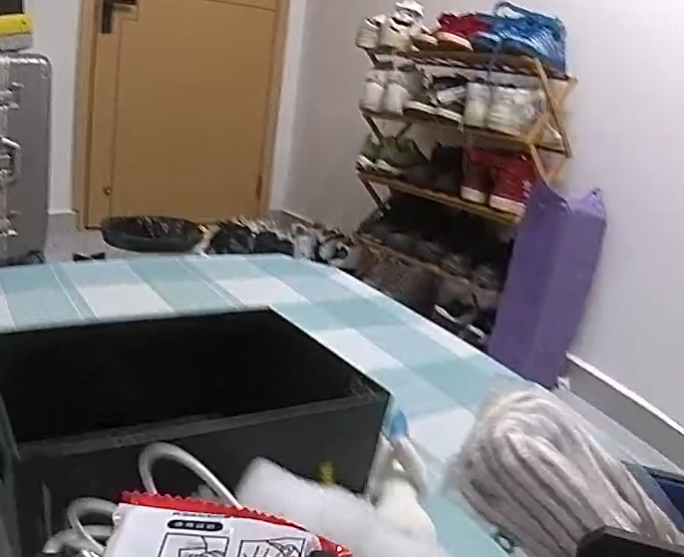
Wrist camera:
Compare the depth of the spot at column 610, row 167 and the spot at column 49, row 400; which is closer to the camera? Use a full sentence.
Looking at the spot at column 610, row 167 and the spot at column 49, row 400, what sits nearer the lens is the spot at column 49, row 400.
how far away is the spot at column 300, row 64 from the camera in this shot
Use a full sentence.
Along the camera's viewing axis, the spot at column 300, row 64 is 9.0 feet out.
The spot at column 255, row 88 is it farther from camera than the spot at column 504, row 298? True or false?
True.
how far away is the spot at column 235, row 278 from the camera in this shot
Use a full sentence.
Measured from the camera, the spot at column 235, row 278 is 2.2 feet away.
